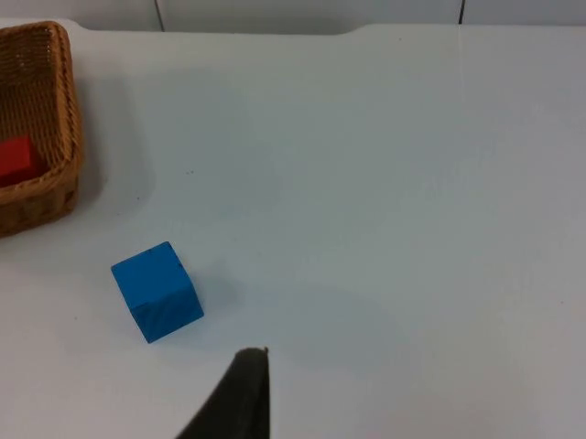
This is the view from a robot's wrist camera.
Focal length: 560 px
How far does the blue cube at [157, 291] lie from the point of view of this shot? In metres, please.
0.416
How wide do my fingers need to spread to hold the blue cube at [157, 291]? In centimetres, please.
4.8
